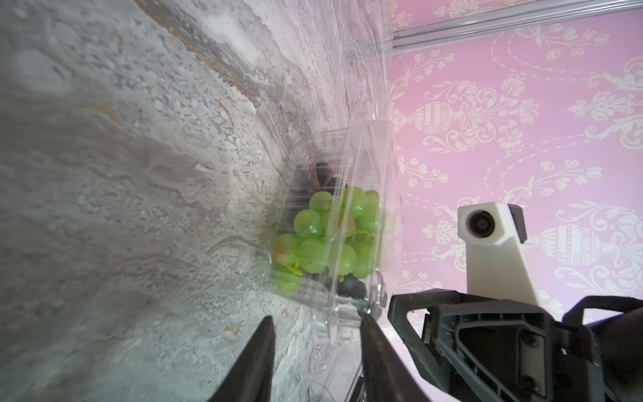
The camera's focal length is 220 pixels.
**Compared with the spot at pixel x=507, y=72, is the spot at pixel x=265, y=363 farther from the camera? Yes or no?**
No.

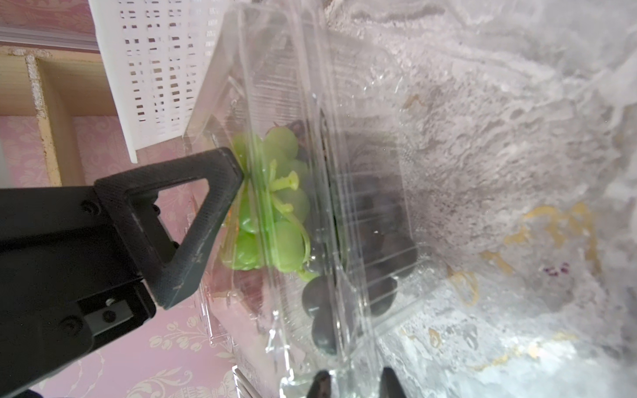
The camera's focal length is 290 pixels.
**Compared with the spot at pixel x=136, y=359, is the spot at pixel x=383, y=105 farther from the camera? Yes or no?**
No.

